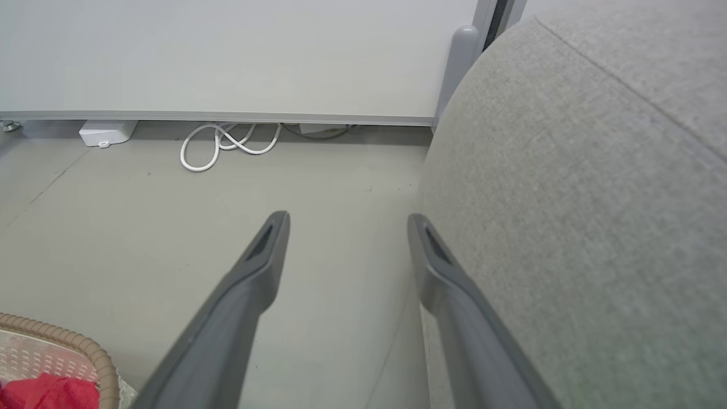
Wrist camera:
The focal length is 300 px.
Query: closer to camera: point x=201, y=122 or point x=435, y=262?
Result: point x=435, y=262
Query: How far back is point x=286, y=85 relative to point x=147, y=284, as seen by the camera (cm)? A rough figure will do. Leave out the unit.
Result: 14
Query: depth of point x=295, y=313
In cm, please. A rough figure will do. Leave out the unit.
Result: 38
